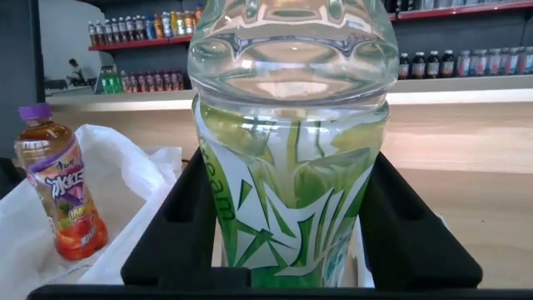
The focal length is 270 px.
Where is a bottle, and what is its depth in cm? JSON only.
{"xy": [47, 146], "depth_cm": 33.2}
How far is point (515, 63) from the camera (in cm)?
155.0
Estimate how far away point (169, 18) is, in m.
1.929
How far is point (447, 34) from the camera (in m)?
1.730
